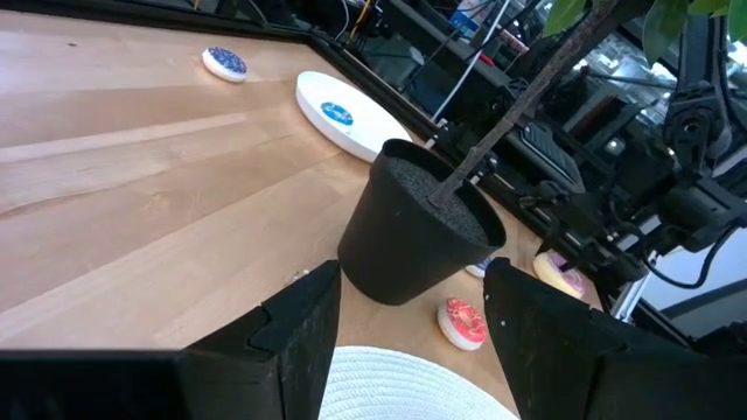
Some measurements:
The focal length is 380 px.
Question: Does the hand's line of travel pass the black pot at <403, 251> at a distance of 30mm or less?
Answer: no

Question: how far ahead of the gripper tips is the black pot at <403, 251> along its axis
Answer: 15.4cm

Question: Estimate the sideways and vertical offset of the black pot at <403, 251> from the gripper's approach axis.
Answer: right 0.9cm, then down 6.4cm

